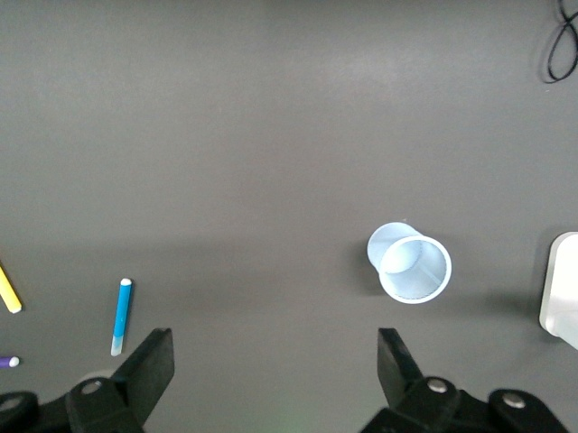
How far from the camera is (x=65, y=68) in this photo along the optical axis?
473 mm

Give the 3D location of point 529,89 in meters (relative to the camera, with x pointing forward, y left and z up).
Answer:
(0.479, -0.330, 0.178)

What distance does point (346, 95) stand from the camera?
18.94 inches

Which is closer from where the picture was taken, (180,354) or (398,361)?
(398,361)

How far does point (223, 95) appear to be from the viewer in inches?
18.93

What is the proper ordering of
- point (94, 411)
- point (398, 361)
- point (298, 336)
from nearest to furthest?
point (94, 411)
point (398, 361)
point (298, 336)

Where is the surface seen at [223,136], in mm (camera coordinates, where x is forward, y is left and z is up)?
(494, 96, 115)

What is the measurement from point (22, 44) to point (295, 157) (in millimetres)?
398

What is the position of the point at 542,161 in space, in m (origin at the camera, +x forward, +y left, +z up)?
(0.501, -0.363, 0.081)

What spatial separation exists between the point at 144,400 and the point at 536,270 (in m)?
0.601

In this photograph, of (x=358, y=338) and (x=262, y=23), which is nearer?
(x=262, y=23)

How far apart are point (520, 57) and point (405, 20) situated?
16.7 cm

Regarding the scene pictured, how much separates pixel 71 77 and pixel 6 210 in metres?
0.225

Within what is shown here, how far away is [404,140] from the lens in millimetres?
495

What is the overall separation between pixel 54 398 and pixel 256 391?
13.65 inches

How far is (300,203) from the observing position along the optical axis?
51.5cm

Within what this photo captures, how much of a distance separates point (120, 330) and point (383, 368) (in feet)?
1.748

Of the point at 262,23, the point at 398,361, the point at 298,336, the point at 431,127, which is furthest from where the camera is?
the point at 298,336

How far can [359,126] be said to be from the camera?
49.0 cm

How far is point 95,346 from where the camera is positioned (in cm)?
57.0

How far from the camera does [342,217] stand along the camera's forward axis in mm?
520

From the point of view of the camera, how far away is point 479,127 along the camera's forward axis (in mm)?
491

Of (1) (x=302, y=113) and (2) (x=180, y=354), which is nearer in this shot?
(1) (x=302, y=113)
